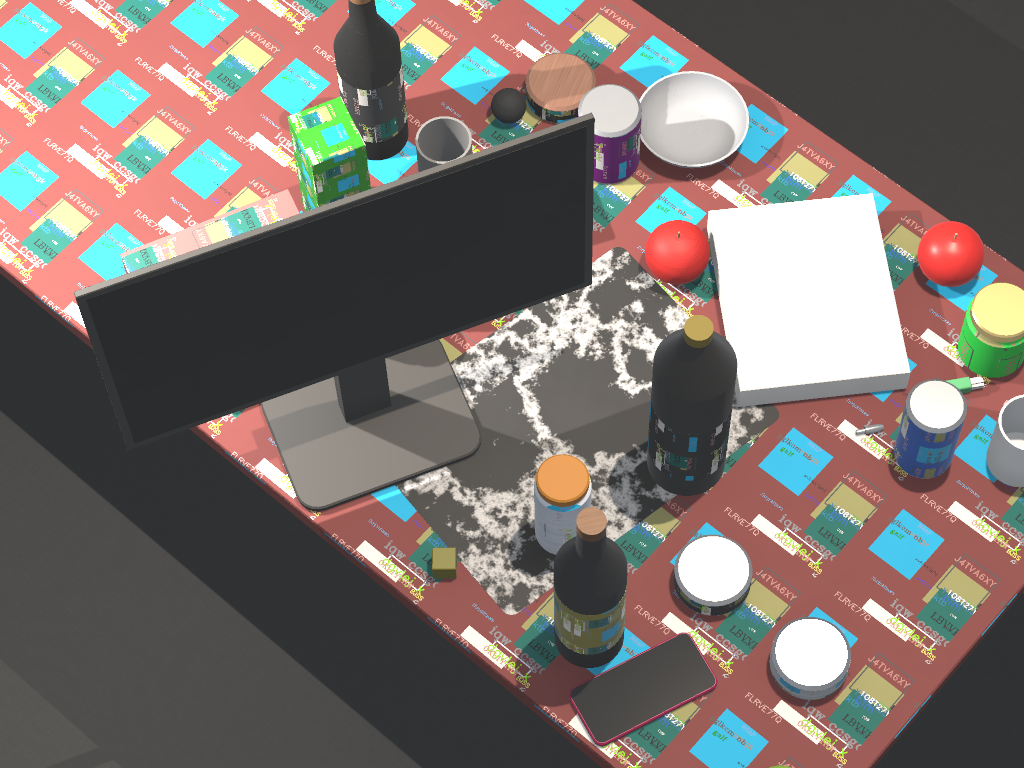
d(the can at (930, 428), the ball at (508, 105)) ... 0.7 m.
range to the spot at (974, 215) ... 3.9 m.
camera range to the can at (930, 428) ... 2.8 m.
closest to lens, the spot at (978, 112) or the spot at (771, 663) ... The spot at (771, 663).
the ball at (508, 105) z distance from camera ... 3.1 m.
